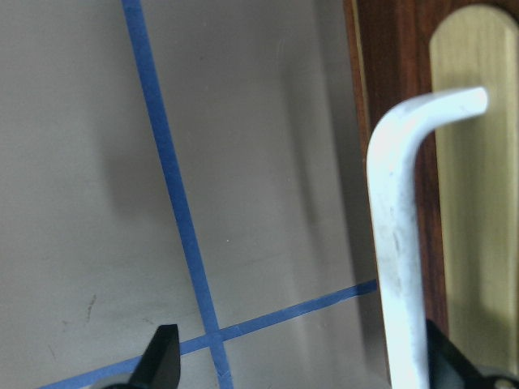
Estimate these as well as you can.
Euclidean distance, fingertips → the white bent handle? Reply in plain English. The distance from the fingertips to the white bent handle is 9.5 cm.
